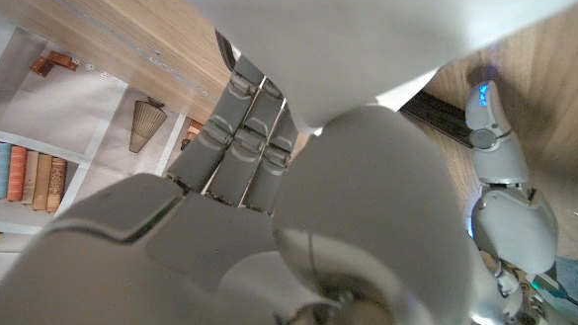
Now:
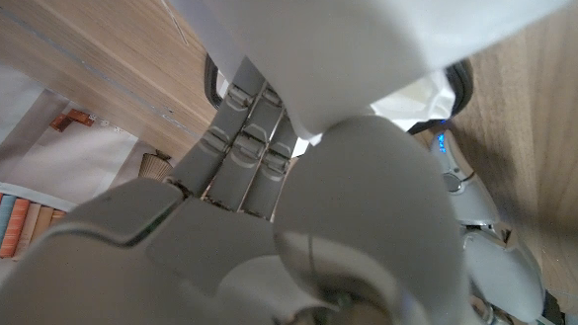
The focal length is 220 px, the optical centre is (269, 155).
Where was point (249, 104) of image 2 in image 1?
moved
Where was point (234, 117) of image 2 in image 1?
moved
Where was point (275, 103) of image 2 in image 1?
moved
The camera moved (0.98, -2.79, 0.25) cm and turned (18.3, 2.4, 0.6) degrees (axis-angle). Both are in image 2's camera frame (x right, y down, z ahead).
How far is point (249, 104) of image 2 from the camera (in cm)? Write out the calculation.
Match in image 1: it moved, so can't triangulate
Depth by eye ≈ 9.5 cm
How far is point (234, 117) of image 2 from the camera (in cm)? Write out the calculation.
Match in image 1: it moved, so can't triangulate
Depth by eye ≈ 9.2 cm
